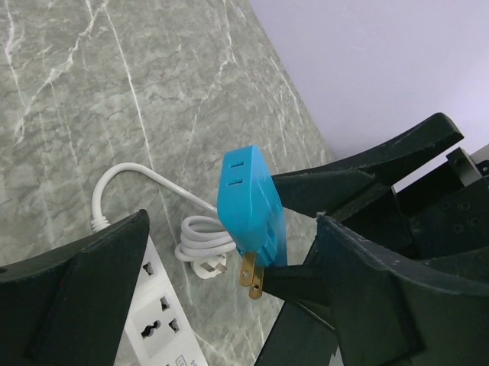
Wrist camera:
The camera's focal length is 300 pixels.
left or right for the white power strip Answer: left
